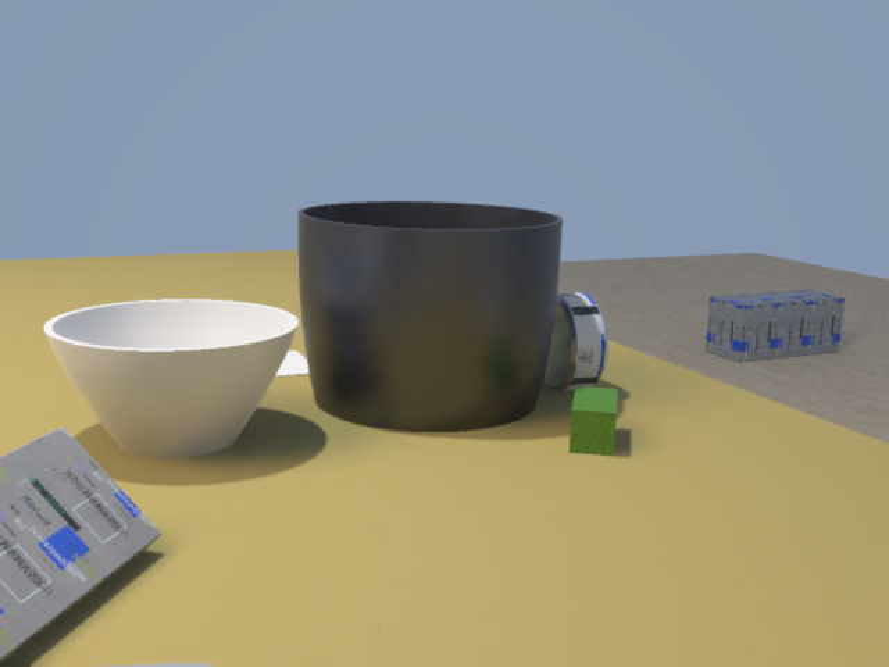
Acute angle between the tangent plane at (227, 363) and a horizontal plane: 70 deg
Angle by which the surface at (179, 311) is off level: 72 deg
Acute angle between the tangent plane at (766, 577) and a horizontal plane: 0 deg
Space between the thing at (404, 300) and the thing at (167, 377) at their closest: 1 in
